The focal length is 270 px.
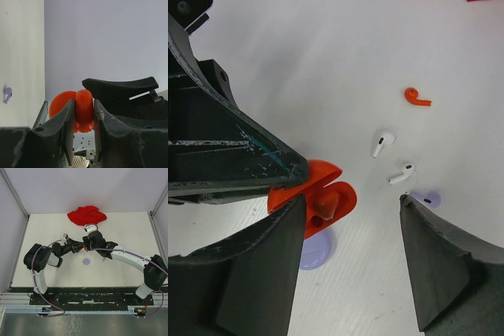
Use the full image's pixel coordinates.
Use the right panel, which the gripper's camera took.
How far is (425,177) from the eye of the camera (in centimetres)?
29.4

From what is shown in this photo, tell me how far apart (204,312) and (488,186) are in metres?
0.30

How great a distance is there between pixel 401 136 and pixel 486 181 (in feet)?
0.34

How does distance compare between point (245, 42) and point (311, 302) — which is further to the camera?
point (245, 42)

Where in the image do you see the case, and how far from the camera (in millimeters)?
(342, 198), 160 millimeters

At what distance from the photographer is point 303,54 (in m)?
0.32

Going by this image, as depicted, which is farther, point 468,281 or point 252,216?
point 252,216

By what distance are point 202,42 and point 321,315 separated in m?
0.34

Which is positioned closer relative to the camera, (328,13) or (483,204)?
(483,204)

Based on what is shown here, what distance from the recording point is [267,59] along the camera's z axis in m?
0.32

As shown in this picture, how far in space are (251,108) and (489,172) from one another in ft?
0.91

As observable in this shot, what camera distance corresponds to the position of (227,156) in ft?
0.48

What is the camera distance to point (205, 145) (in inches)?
5.57

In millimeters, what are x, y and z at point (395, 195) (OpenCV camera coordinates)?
(66, 30, 295)

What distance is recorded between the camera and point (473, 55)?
30.2cm

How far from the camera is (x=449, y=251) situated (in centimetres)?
7.2

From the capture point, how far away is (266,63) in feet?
1.05

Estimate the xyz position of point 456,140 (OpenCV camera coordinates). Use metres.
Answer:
(0.135, -0.031, 0.295)
